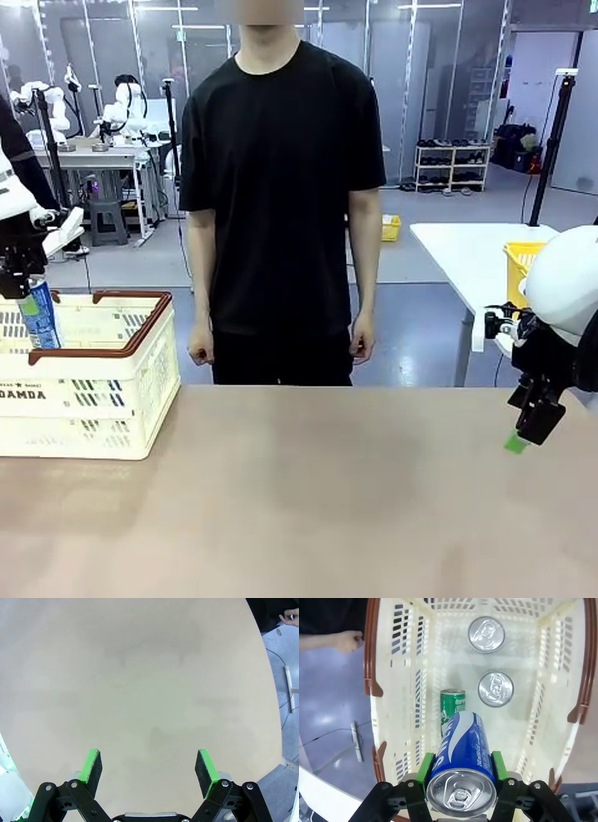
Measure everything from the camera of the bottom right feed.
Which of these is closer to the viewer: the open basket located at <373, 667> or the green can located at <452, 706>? open basket
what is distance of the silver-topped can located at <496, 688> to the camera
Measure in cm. 22
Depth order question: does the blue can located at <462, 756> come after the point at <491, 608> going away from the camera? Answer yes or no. no
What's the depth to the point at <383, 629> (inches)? 7
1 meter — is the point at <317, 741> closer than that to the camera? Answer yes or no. no
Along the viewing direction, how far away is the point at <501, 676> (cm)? 21
